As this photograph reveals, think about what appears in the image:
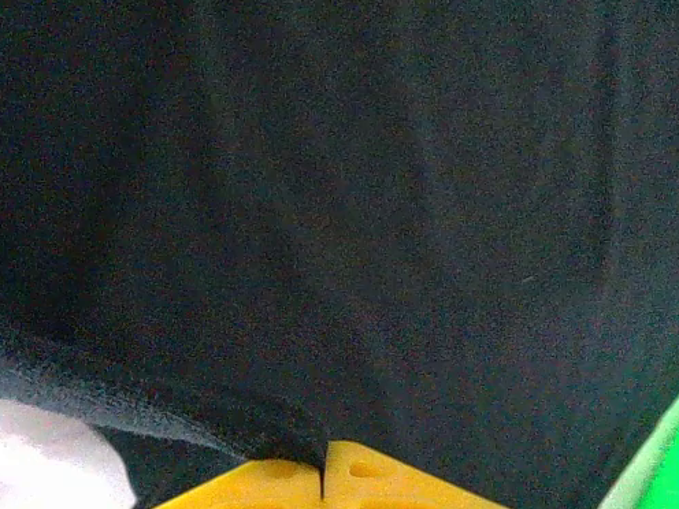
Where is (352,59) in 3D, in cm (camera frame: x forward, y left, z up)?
(24.4, -0.6, 8.8)

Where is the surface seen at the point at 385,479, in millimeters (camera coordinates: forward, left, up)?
(75, -6, -32)

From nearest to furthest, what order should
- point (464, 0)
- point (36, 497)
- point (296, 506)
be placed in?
point (296, 506) → point (36, 497) → point (464, 0)

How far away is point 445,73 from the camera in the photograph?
0.910ft

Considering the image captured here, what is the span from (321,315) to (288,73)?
117 mm

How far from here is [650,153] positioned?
15.89 inches

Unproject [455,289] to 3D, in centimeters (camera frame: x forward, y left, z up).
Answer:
(32.6, -6.9, -2.1)

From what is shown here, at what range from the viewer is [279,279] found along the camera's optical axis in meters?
0.254

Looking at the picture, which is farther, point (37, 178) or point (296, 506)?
point (37, 178)

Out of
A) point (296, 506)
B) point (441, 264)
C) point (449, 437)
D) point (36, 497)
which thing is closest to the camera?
point (296, 506)

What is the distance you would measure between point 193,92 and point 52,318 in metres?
0.106

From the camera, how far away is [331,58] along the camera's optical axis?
23.8 centimetres

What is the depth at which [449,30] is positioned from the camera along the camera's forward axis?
27.2cm

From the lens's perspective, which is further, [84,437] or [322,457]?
[84,437]

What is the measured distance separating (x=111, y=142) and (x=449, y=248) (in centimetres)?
19.1

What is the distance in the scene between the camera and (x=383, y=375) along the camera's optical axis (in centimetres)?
31.1

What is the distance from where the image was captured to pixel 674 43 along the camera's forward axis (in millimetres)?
381

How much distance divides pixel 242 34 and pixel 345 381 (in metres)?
0.181

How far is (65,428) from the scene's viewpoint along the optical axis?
223 mm

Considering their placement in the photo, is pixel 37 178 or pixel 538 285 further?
pixel 538 285

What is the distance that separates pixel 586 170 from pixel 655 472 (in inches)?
15.37

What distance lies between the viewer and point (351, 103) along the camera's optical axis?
250 mm

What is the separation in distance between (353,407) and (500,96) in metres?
0.192
